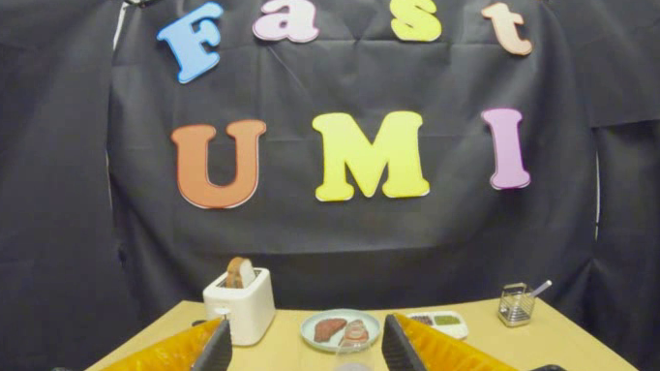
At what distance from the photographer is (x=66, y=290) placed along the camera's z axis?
67.5 cm

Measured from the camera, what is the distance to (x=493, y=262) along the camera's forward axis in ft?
3.078

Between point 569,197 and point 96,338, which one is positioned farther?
point 569,197

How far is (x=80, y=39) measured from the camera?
2.540 ft

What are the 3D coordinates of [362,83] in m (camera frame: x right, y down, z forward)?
(0.109, -0.380, 0.984)

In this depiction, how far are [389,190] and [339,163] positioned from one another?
0.178m

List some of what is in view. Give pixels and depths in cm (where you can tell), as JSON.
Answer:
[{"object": "wire holder", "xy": [516, 304]}, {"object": "small flat tray", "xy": [438, 320], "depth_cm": 72.5}, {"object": "white toaster", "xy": [239, 308], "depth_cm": 62.2}, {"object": "plate", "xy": [306, 332], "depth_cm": 69.0}]

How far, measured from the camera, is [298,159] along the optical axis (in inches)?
37.77

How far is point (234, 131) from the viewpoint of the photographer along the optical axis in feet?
3.182

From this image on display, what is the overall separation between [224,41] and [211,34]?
70 millimetres

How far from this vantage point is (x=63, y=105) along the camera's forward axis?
0.737m

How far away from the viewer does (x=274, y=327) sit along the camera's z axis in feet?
2.419

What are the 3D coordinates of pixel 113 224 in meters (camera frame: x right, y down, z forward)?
(-0.745, 0.146, 0.908)

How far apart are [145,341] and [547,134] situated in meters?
1.474

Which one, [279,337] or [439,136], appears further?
[439,136]

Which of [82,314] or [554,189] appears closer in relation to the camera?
[82,314]

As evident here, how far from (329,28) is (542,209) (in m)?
1.046

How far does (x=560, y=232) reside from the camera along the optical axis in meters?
0.941
